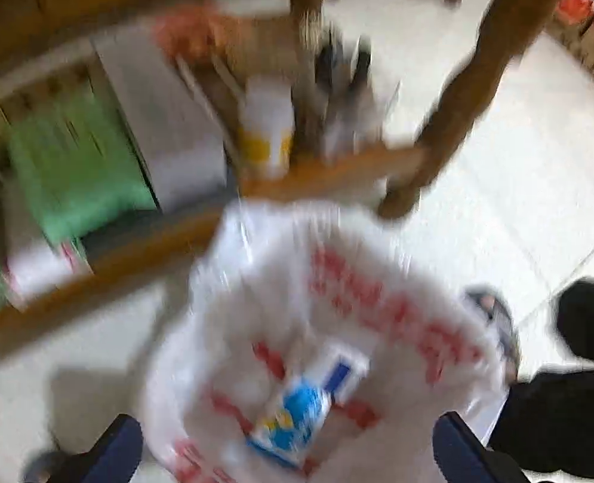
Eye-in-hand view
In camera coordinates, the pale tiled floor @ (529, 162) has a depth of 744 millimetres.
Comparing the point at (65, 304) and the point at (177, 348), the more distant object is the point at (65, 304).
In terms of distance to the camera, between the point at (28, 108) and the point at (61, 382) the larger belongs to the point at (61, 382).
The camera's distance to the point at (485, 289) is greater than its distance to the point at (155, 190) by 247 millimetres.
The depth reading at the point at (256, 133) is 309 millimetres.
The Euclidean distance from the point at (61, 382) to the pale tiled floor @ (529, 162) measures 1014 millimetres.
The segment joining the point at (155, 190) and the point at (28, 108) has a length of 209 millimetres.
